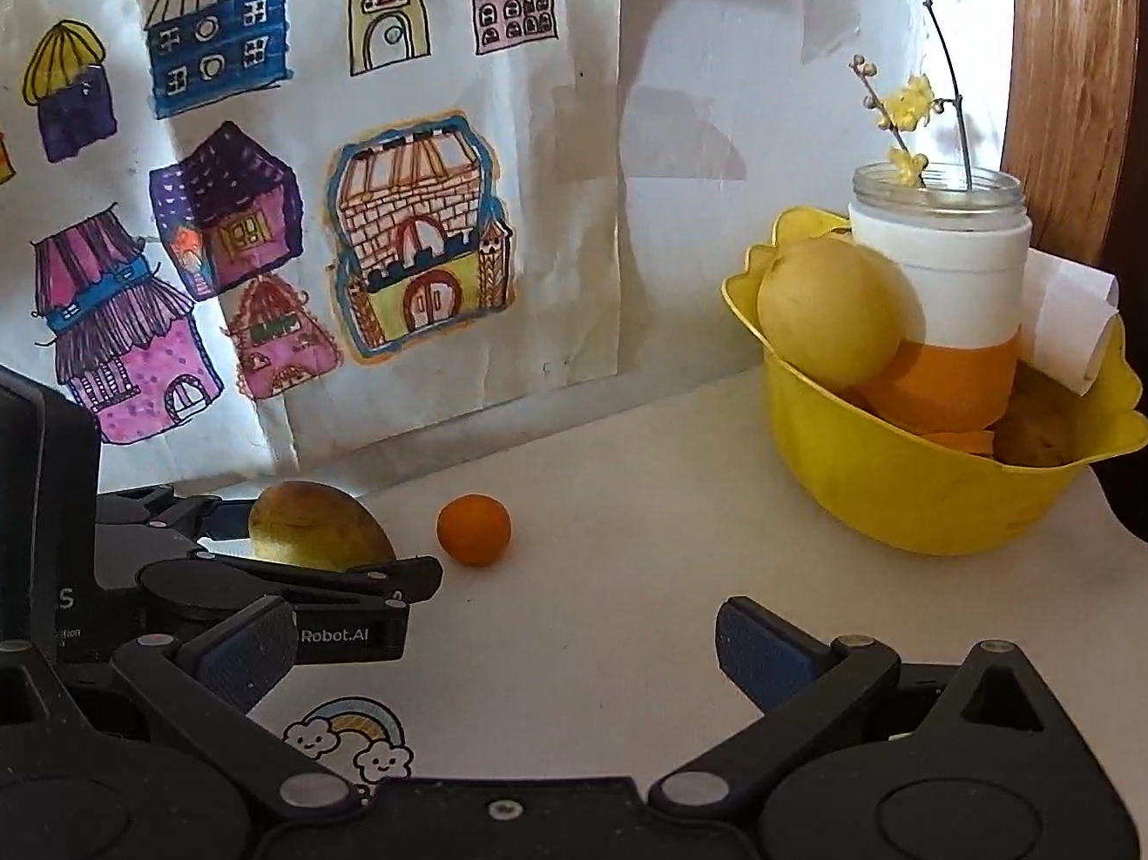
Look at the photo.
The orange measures 3.4 cm across.
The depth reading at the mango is 26.8 cm.
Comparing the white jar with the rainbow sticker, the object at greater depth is the rainbow sticker.
